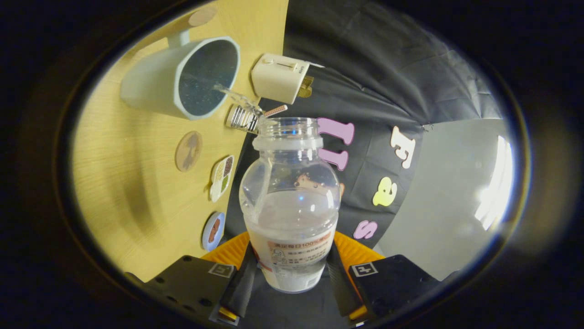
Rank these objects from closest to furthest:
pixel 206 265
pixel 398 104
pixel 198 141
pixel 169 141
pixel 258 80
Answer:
pixel 206 265 < pixel 169 141 < pixel 198 141 < pixel 258 80 < pixel 398 104

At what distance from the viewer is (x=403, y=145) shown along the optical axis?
39.62 inches

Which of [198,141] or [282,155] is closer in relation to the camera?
[282,155]

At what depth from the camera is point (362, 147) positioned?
0.914 meters

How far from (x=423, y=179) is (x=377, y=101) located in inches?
40.16

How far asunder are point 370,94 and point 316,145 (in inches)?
45.00

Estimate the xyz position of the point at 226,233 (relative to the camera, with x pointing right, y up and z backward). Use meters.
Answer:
(-0.412, -0.433, -0.761)

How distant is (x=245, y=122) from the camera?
38.8cm

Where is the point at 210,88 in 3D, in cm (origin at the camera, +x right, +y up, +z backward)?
(-7.6, 8.4, -9.8)

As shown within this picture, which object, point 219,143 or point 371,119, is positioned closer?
point 219,143

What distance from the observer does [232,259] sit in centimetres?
8.1

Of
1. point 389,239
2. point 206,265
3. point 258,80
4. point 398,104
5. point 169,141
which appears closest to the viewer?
point 206,265

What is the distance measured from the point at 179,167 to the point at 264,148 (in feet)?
0.737

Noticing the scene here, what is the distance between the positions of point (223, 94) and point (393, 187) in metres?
1.299

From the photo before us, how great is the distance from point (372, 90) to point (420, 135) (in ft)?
2.474

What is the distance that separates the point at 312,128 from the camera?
8.4 centimetres

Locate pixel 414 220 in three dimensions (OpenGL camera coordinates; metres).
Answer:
(1.286, -0.627, -1.147)

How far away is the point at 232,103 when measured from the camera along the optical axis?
0.343m

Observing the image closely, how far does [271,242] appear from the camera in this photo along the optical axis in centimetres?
8.0

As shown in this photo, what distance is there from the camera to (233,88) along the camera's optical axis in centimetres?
30.9

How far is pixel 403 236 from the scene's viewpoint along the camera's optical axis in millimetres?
1172

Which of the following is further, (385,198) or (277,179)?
(385,198)

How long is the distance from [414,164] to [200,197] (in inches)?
61.37
